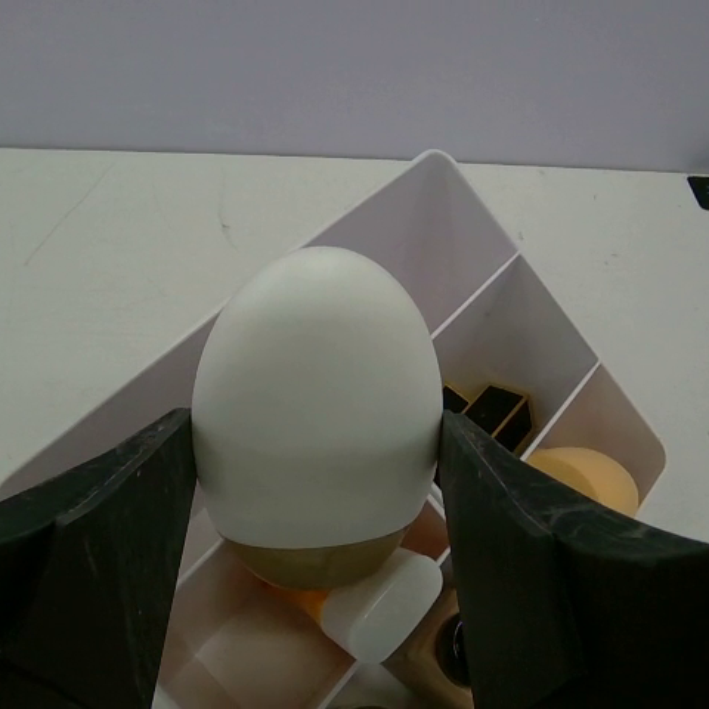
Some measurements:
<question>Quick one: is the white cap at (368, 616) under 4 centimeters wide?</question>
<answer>yes</answer>
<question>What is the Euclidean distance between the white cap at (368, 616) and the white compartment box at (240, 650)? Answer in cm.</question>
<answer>roughly 11.9 centimeters</answer>
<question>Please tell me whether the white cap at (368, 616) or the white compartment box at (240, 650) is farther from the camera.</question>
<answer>The white compartment box is the farther one.</answer>
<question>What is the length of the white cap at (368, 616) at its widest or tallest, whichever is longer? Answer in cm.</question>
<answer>3.3 centimeters.</answer>
